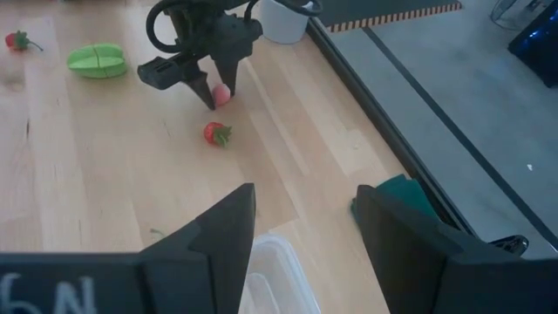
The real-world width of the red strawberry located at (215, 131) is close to 3cm.
